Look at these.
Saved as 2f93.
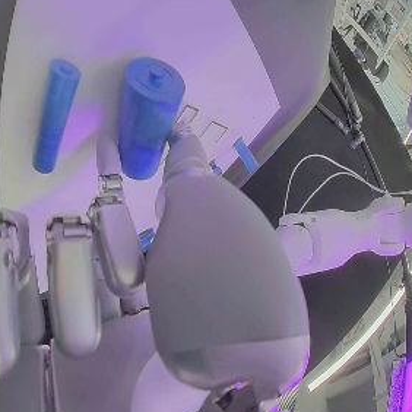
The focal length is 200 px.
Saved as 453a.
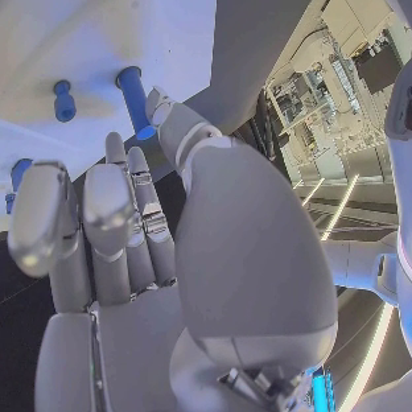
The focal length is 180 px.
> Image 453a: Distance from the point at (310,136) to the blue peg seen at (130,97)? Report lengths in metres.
The distance is about 3.908 m.
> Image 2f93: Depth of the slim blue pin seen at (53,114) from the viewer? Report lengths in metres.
About 0.063 m.
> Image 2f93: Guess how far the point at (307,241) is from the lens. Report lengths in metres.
0.404 m from the camera.
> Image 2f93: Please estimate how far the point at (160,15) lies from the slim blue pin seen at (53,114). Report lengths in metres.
It comes to 0.067 m.
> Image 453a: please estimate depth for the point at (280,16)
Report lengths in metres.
It's about 0.149 m away.
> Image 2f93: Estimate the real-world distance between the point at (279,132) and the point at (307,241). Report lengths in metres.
Approximately 0.254 m.
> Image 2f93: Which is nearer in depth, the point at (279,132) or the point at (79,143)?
Pretty sure it's the point at (79,143).
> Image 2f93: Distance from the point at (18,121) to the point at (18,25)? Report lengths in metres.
approx 0.041 m
